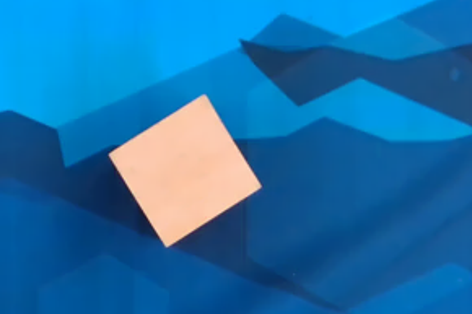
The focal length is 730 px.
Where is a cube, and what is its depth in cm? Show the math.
Location: (183, 166)
Edge pixels: (136, 201), (233, 141)
Span in the image = √((233 − 136)² + (201 − 141)²) = 114 px
Physical span ≈ 6.0 cm
Depth = focal length × physical span ÷ span in the image = 730 × 6.0 ÷ 114 = 38.4 cm
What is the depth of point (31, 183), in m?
0.445
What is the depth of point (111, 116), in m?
0.446
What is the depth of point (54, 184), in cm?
44.5
